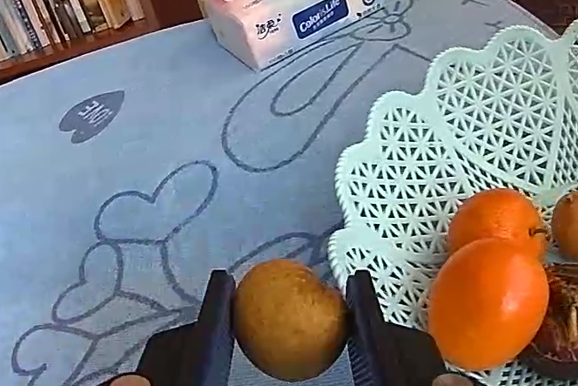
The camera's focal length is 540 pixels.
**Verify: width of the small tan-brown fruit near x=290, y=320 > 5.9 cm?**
No

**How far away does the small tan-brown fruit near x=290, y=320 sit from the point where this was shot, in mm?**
107 mm

